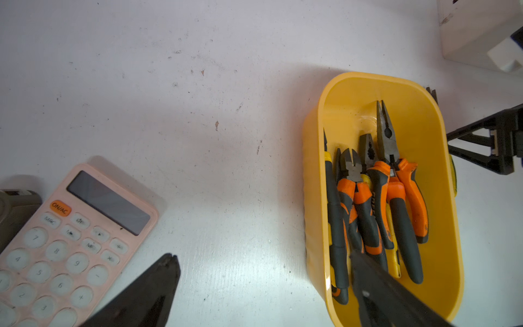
Pulling the pink calculator to centre it in the picture: is the trailing edge its left or right side?

Left.

In the camera image, if the gripper moves a little to the right, is it moving away from or toward the pink calculator?

Away from.

